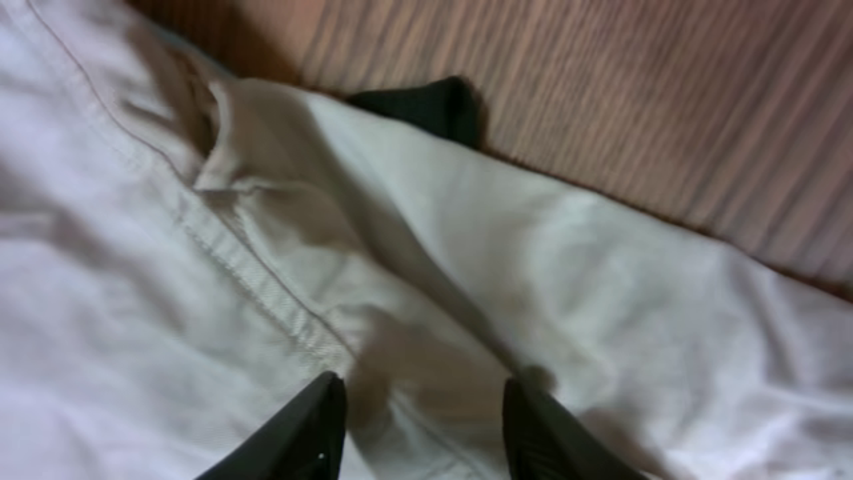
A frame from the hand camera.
Operator: how much distance between gripper fingers and the beige cloth at <259, 240>
Robot: Around 5.2 centimetres
